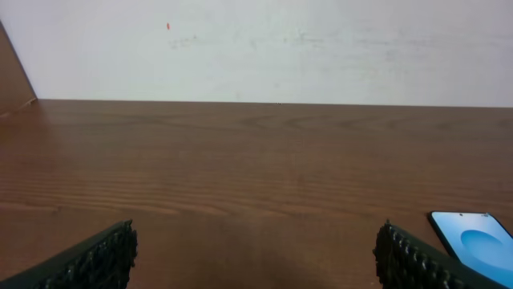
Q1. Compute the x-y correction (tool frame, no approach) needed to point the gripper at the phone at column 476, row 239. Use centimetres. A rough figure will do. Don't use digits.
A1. Twenty-four centimetres right, then fifteen centimetres down

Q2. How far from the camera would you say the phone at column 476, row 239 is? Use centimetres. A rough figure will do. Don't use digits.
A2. Twenty-eight centimetres

